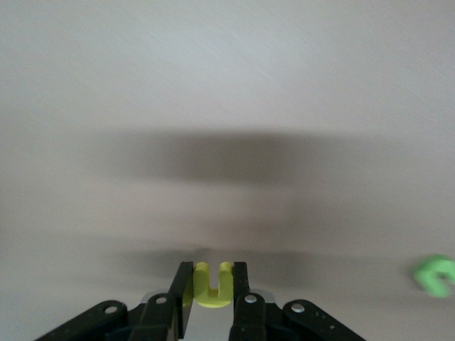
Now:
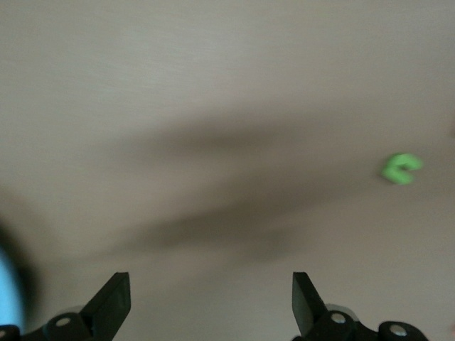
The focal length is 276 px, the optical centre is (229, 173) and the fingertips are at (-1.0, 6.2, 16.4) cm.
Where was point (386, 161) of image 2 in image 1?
[424, 261]
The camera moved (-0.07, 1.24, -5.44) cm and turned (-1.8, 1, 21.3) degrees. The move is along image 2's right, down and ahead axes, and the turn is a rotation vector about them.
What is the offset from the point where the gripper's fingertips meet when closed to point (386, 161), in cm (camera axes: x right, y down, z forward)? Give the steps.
Same point in image 1: (424, 261)
Lens distortion: small
Corrected for the turn = (424, 261) rotated by (1.8, -1, -21.3) degrees = (433, 176)
Shift in x = 433 − 386 = 47 px
Pixels from centre = 433 − 229 = 204 px
Depth = (focal length × move right − pixels from centre × move ahead) ÷ shift = (276 × (-0.07) − 204 × (-5.44)) ÷ 47 = (-19.32 − (-1109.76)) ÷ 47 = 1090.44 ÷ 47 = 23.2 cm
Right of the camera = (x − centre x) × depth ÷ focal length = (386 − 229) × 23.2 ÷ 276 = 13.2 cm
Down from the camera = (y − centre y) × depth ÷ focal length = (161 − 173) × 23.2 ÷ 276 = -1.0 cm
From the fingertips = (right, down, depth) − fingertips = (13.2, -1.0, 23.2) − (-1.0, 6.2, 16.4) = (14.2, -7.2, 6.8) cm
Would closing now pinch that exact spot? no
